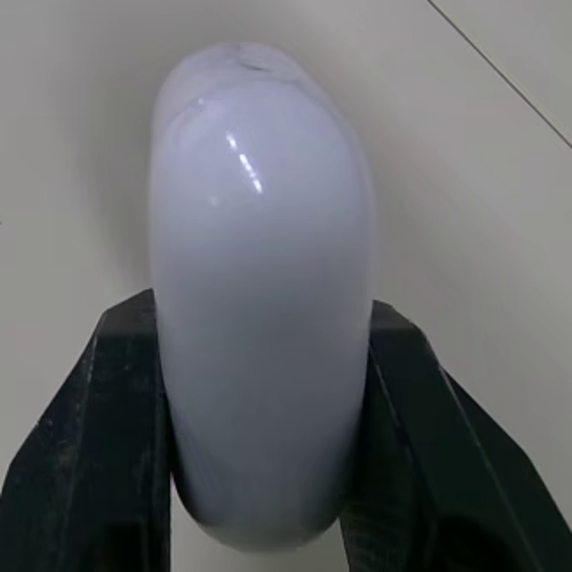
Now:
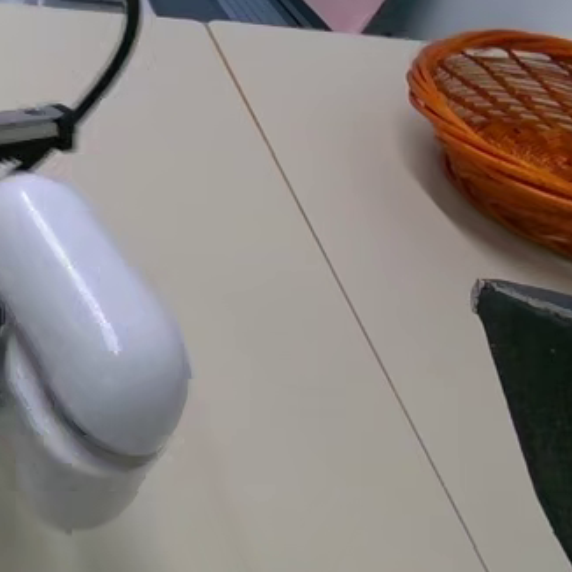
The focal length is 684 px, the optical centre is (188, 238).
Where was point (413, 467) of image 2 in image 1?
[531, 139]
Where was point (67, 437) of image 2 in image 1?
moved
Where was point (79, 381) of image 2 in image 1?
moved
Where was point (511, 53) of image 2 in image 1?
out of view
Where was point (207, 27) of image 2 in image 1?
out of view
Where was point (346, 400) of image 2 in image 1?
[421, 77]
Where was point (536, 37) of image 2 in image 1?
out of view
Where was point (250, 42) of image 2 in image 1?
out of view
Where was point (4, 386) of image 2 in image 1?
on the gripper
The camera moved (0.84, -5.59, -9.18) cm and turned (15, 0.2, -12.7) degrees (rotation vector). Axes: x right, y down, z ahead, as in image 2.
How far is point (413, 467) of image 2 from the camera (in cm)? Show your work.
In image 1: (531, 139)
Lens distortion: small
With the camera's turn undone = (531, 139) rotated by (-15, -0.2, 12.7) degrees = (525, 396)
Disparity in x = 525 - 413 = 112 px
Pixels from centre = 525 - 188 = 337 px
Depth = (focal length * move right - pixels from centre * move ahead) / disparity = (684 * 0.84 - 337 * (-9.18)) / 112 = (574.56 - (-3093.66)) / 112 = 3668.22 / 112 = 32.8 cm
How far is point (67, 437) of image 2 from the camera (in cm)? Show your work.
In image 1: it moved, so can't triangulate
Depth by eye ~ 9.3 cm
